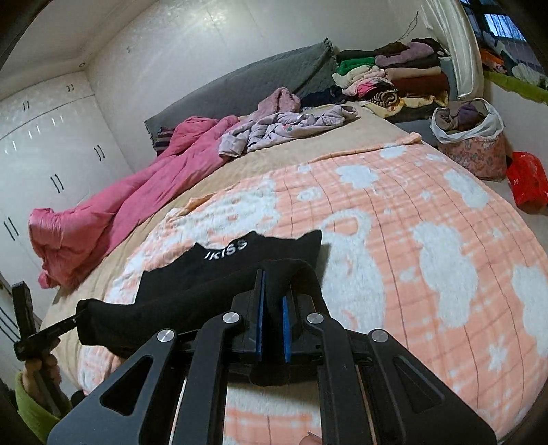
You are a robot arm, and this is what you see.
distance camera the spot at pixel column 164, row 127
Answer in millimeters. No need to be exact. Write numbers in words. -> one thousand eight hundred eighty-four millimetres
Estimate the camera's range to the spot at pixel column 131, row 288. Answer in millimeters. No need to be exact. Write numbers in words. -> four hundred thirty-two millimetres
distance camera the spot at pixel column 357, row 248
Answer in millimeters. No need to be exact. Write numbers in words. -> two hundred ninety-seven millimetres
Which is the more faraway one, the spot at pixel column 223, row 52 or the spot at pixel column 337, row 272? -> the spot at pixel column 223, row 52
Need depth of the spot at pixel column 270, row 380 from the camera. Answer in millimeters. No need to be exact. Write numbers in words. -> eighty-one millimetres
